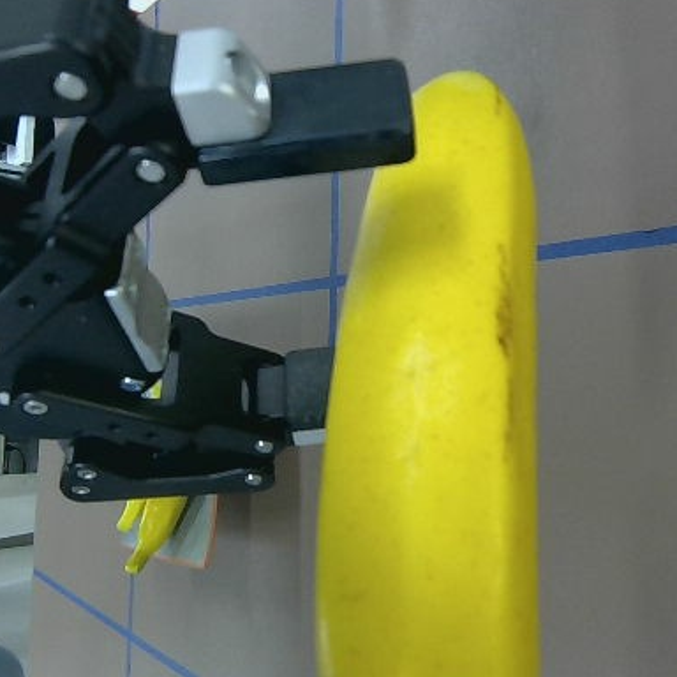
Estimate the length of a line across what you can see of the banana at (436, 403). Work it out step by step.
Real size: about 3.9 cm
Opposite edges: (330, 403), (535, 403)
Apparent size = 535 - 330 = 205 px
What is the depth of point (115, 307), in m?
0.19
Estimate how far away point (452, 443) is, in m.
0.14
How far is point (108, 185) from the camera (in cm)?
15.5
